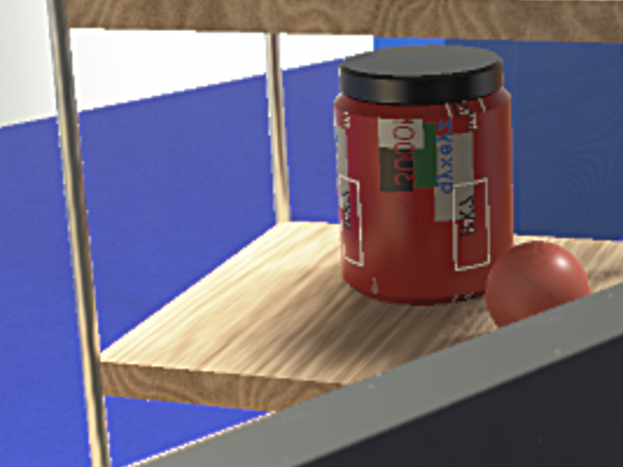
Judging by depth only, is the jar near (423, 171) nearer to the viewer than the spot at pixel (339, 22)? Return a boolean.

False

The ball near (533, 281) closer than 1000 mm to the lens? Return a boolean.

True

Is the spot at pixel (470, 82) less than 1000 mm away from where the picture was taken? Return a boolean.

True

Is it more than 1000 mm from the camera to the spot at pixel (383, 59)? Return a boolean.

False

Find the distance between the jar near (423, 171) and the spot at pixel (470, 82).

48 mm

